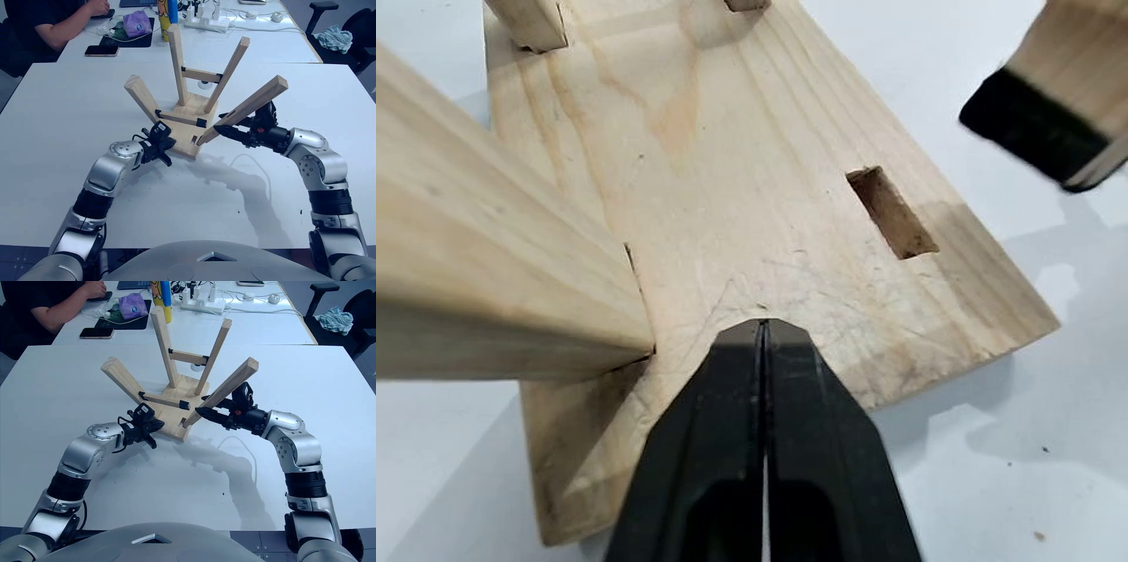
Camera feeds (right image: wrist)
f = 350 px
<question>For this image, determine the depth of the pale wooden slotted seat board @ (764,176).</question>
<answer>Depth: 12.9 cm.</answer>
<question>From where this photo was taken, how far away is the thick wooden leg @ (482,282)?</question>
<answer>It's roughly 5.1 cm from the lens.</answer>
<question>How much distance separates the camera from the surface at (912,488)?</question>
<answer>The camera is 9.7 cm from the surface at (912,488).</answer>
